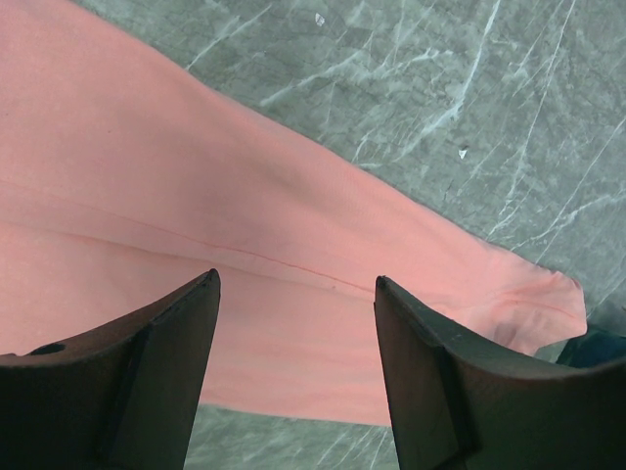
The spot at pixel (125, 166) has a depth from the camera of 217 mm.
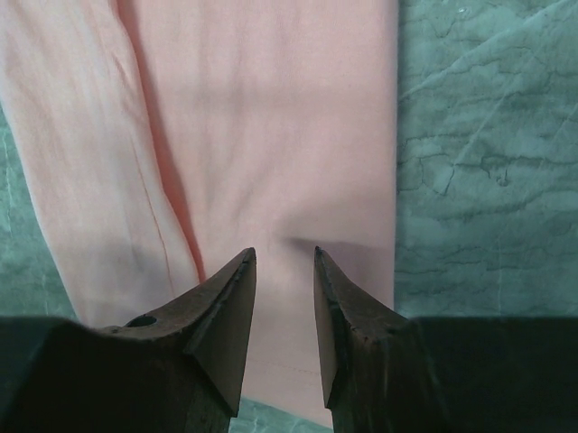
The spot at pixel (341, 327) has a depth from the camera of 73 mm.
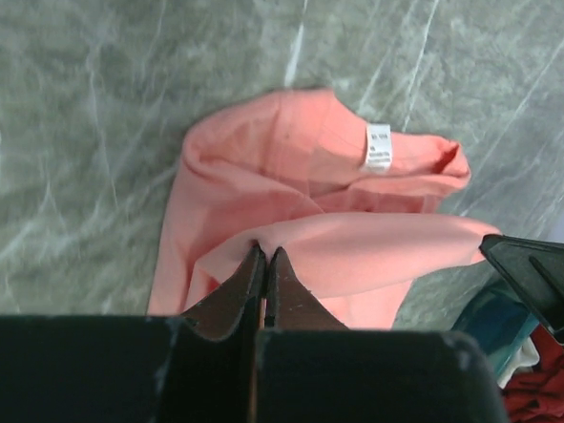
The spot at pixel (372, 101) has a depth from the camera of 230 mm.
